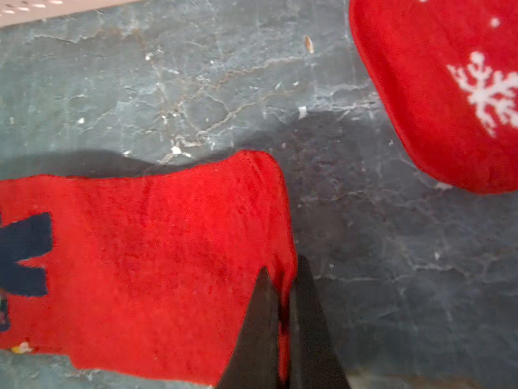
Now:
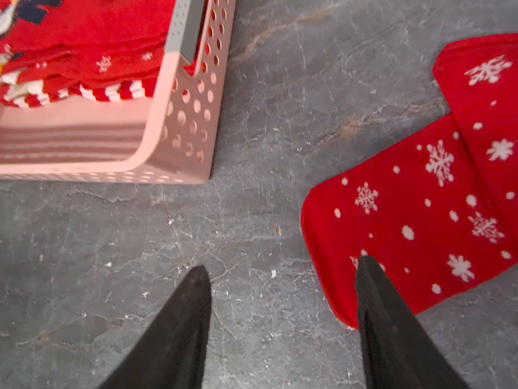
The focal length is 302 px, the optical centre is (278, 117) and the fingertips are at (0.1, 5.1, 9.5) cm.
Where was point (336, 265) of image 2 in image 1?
[418, 84]
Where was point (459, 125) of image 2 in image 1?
out of view
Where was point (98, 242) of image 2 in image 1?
[65, 95]
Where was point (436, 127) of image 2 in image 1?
out of view
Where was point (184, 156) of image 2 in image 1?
out of view
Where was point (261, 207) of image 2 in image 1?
[277, 13]
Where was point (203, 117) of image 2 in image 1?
out of view
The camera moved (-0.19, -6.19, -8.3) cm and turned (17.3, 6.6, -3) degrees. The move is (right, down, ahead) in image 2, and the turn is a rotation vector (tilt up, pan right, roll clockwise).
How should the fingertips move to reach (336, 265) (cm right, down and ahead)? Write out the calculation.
Same point in image 1: (418, 84)
Lens distortion: small, but non-square pixels can throw off triangulation
Estimated depth ≈ 18.7 cm
Right of the camera ≈ 3.6 cm
Down from the camera ≈ 8.5 cm
Offset = (right, down, depth) − fingertips = (3.6, 8.5, 18.7) − (0.1, 5.1, 9.5) = (3.5, 3.4, 9.2) cm
Between the fingers? no
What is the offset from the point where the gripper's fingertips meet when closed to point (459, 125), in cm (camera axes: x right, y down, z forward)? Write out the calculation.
Same point in image 1: out of view, so can't triangulate
Estimated depth ≈ 19.0 cm
Right of the camera = (x − centre x) × depth / focal length = (459 − 278) × 19.0 / 302 = 11.4 cm
Down from the camera = (y − centre y) × depth / focal length = (125 − 117) × 19.0 / 302 = 0.5 cm
Offset = (right, down, depth) − fingertips = (11.4, 0.5, 19.0) − (0.1, 5.1, 9.5) = (11.3, -4.6, 9.5) cm
Between the fingers? no
